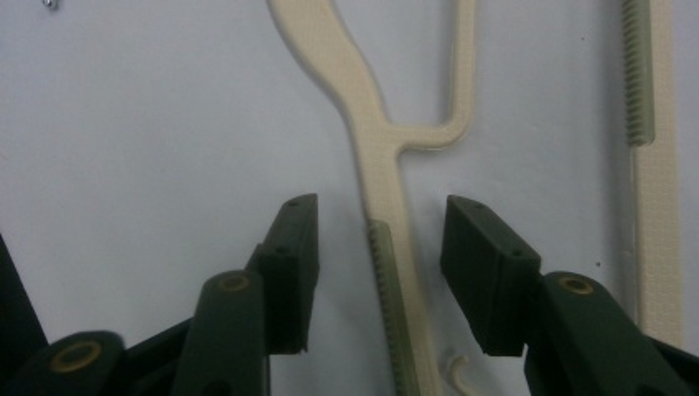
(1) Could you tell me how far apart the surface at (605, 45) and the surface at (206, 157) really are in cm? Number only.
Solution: 13.9
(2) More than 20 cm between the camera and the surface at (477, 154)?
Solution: Nope.
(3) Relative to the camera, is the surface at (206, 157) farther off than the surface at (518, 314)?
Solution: Yep.
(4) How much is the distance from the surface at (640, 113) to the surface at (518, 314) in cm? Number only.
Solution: 9.1
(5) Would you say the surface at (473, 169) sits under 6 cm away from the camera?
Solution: Nope.
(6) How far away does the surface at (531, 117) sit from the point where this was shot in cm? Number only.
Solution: 11.8
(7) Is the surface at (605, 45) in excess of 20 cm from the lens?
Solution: Nope.
